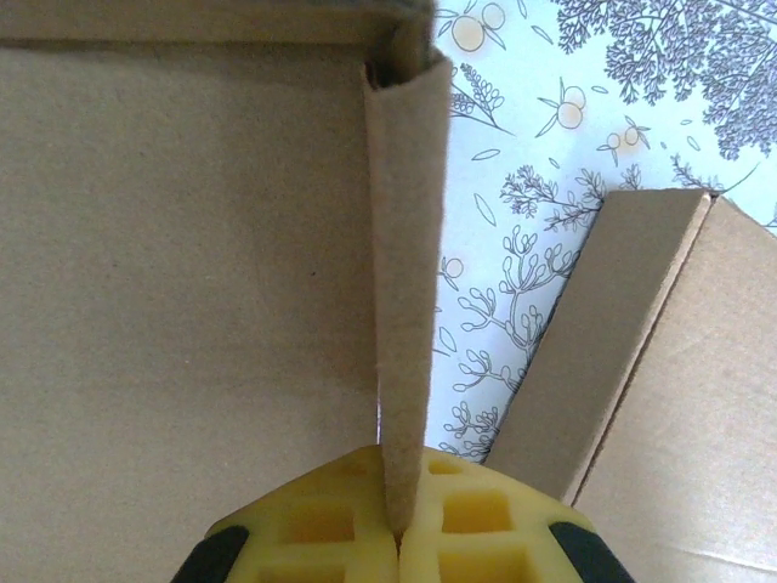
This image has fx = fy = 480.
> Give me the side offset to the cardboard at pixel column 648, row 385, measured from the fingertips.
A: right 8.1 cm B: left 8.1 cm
A
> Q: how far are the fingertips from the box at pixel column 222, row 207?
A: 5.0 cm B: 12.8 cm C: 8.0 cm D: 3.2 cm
C
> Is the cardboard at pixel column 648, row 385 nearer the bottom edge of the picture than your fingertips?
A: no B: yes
A
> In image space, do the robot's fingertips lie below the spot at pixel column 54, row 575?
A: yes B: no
B
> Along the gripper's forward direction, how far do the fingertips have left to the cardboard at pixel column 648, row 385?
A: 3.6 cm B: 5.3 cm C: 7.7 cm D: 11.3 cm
B
